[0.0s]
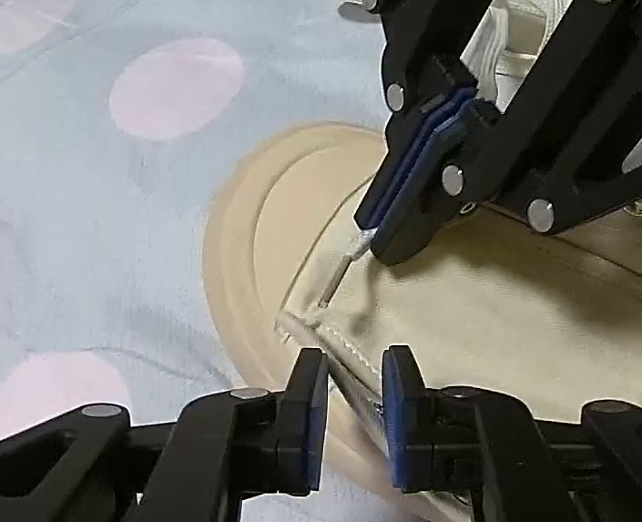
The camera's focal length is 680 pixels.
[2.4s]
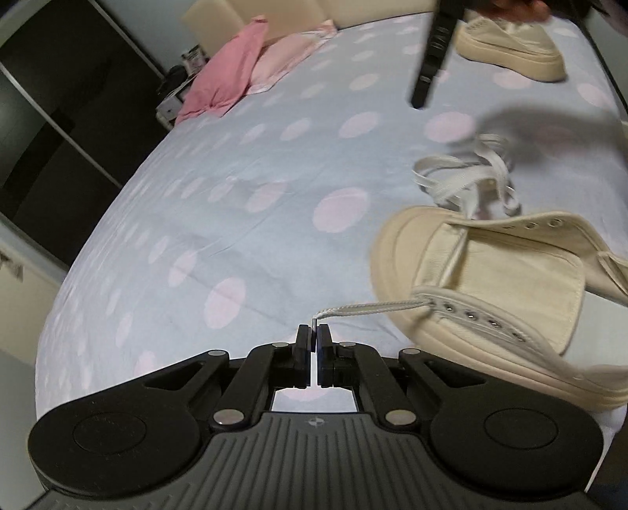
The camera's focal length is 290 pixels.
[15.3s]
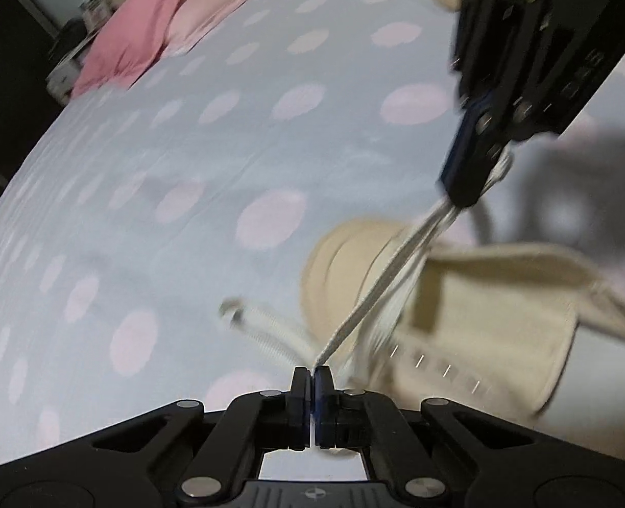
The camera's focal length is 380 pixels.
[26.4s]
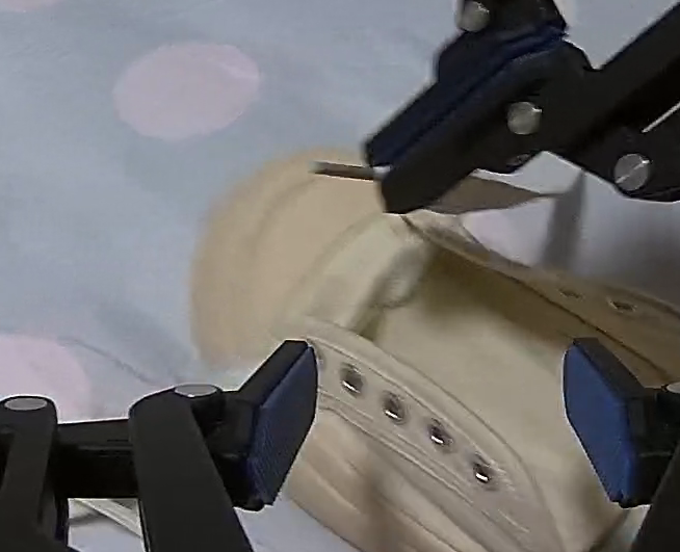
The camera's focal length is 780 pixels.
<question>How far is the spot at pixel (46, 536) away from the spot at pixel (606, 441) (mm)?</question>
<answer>79 millimeters</answer>
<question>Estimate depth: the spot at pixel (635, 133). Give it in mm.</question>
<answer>141 millimeters</answer>
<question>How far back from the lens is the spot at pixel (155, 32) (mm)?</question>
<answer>393 millimeters</answer>
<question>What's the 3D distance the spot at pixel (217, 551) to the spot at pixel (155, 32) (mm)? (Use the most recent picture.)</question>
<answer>367 millimeters</answer>
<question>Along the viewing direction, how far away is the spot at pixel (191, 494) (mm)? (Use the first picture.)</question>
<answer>78 millimeters</answer>
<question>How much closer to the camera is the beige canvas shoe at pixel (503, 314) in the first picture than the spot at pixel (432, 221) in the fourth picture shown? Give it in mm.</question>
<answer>50 millimeters</answer>
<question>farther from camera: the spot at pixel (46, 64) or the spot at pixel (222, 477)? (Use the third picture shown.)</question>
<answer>the spot at pixel (46, 64)</answer>
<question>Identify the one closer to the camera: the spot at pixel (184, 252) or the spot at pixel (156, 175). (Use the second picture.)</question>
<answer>the spot at pixel (184, 252)</answer>
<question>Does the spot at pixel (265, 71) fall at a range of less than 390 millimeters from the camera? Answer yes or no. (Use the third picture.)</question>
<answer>no</answer>
